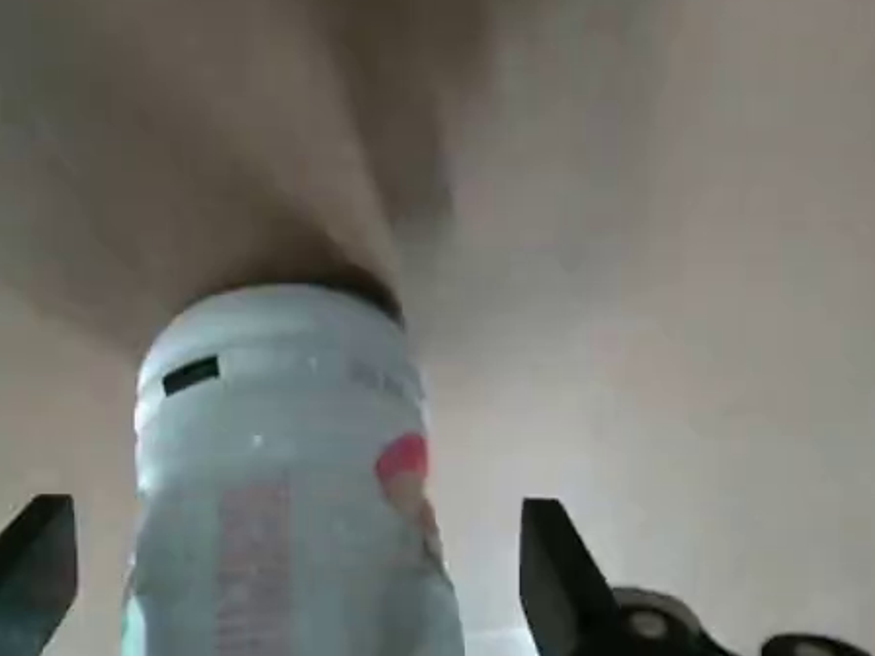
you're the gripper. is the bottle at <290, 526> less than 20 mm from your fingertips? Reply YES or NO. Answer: NO.
